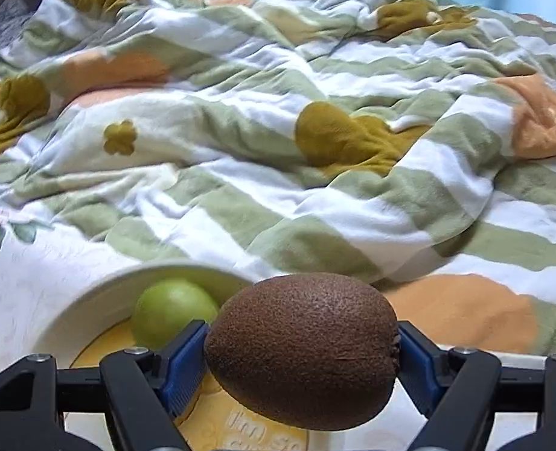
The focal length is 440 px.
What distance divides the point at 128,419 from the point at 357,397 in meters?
0.061

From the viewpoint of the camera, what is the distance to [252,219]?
564mm

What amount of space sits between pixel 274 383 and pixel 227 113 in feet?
1.963

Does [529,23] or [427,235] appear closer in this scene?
[427,235]

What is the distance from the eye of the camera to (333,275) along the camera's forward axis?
0.128 meters

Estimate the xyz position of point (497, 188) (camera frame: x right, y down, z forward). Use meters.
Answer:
(0.296, -0.050, 0.557)

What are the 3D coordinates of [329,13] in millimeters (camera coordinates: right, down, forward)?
(106, -447, 871)

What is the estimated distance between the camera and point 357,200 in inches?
19.48

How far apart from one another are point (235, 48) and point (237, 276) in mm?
645

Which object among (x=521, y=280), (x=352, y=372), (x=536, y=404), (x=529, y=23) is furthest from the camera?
(x=529, y=23)

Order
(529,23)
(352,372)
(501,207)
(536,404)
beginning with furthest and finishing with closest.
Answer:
(529,23)
(501,207)
(352,372)
(536,404)

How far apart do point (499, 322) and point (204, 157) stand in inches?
18.30

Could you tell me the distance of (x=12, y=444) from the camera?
0.178 ft

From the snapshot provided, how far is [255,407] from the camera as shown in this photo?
11.6 cm

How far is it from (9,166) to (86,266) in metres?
0.596

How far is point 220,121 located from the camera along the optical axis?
65.9cm

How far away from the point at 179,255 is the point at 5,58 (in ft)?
2.661

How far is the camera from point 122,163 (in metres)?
0.677

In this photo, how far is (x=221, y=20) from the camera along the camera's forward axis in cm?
78.9

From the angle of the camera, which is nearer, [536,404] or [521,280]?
[536,404]

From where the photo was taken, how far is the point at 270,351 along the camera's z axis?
0.111 meters

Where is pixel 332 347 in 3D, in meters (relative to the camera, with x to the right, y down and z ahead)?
(0.014, 0.031, 0.109)

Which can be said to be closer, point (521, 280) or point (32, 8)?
point (521, 280)
